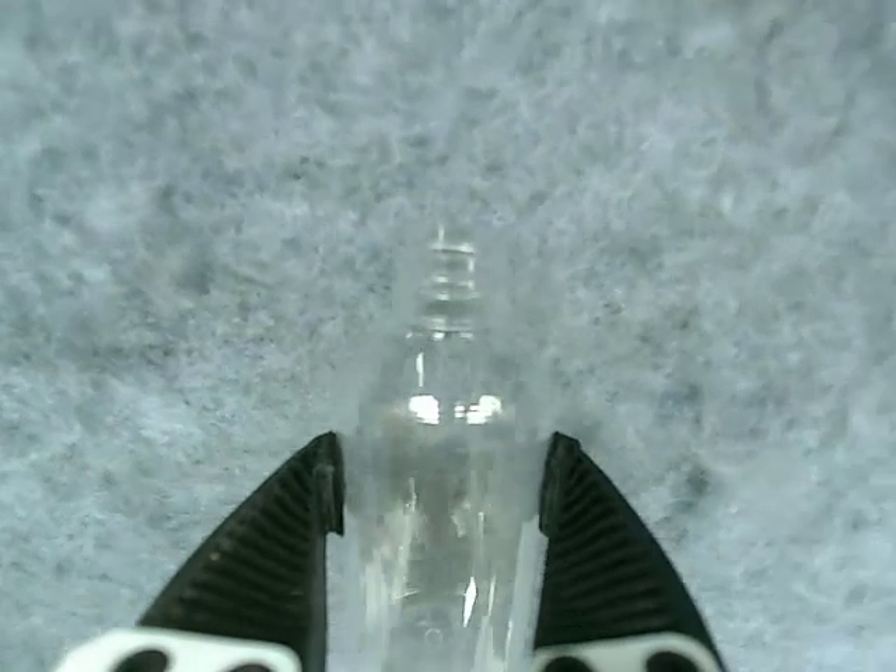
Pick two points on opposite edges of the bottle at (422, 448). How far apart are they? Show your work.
Actual span ≈ 4.0 cm
Edge pixels: (345, 447), (546, 450)
Span in the image = √((546 - 345)² + (450 - 447)²) = 201 px
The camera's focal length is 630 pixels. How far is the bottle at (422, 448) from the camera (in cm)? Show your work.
Distance from the camera = focal length · actual span / span in the image = 630 · 4.0 / 201 = 12.5 cm
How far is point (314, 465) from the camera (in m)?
0.11
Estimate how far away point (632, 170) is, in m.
0.10
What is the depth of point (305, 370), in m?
0.12
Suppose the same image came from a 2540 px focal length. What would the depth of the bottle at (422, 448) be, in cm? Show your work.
Distance from the camera = focal length · actual span / span in the image = 2540 · 4.0 / 201 = 50.5 cm
